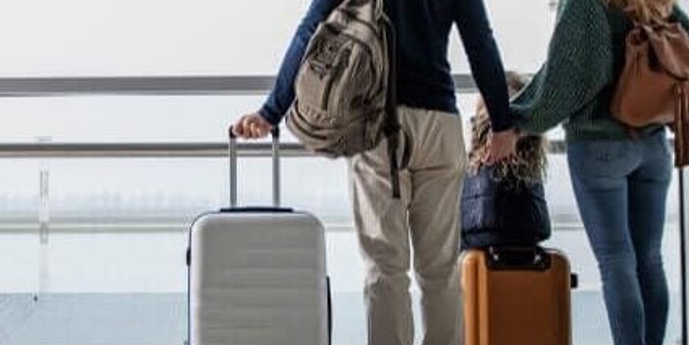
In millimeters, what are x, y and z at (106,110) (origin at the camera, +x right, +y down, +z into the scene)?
(-852, -219, 3616)

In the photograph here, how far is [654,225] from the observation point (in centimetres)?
305

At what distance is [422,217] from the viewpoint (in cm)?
284

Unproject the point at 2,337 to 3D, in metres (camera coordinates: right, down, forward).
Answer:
(-1.22, 0.60, 3.58)

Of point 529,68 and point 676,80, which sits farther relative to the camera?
point 529,68

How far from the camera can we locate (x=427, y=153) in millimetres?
2797

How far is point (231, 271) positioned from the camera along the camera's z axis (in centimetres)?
268

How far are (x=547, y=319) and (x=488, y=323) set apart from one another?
0.17 m

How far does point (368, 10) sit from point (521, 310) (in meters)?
1.04

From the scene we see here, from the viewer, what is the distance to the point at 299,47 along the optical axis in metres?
2.77

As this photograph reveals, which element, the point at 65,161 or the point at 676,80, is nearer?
the point at 676,80

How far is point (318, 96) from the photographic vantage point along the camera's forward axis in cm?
267

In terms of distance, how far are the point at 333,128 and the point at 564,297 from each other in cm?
96

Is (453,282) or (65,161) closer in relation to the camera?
(453,282)

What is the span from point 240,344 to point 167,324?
3.66ft

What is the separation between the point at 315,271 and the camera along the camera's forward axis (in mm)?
2709

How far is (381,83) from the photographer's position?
8.83 feet

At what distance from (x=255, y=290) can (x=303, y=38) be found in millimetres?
687

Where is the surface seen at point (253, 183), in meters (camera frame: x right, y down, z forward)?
(-0.33, 0.04, 3.76)

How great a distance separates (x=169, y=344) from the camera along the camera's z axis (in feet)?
11.9

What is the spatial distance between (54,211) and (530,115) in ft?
5.74
